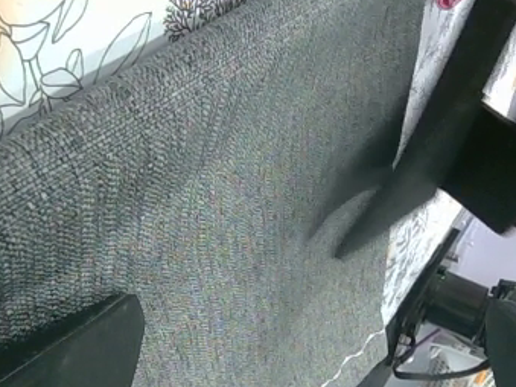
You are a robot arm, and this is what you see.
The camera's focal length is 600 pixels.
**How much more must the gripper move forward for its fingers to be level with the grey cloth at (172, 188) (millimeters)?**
22 millimeters

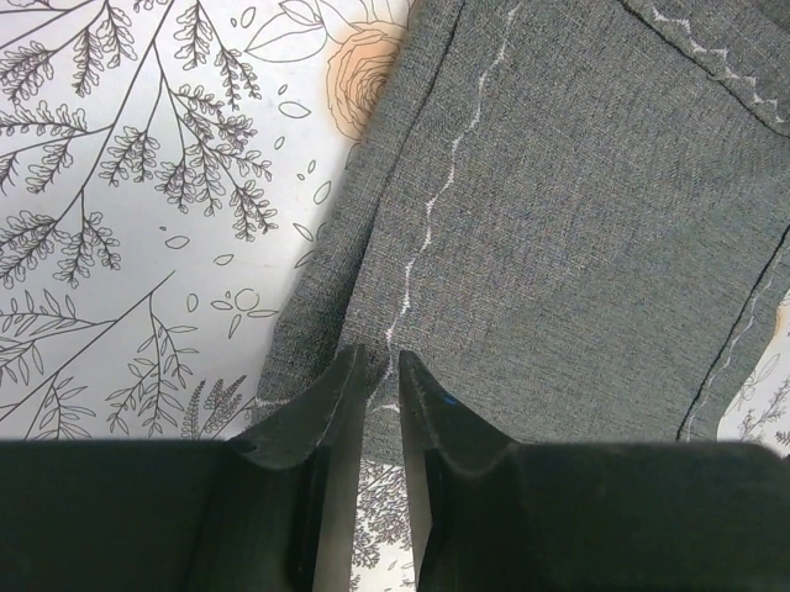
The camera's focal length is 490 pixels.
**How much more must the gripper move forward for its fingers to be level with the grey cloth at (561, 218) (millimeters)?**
67 millimeters

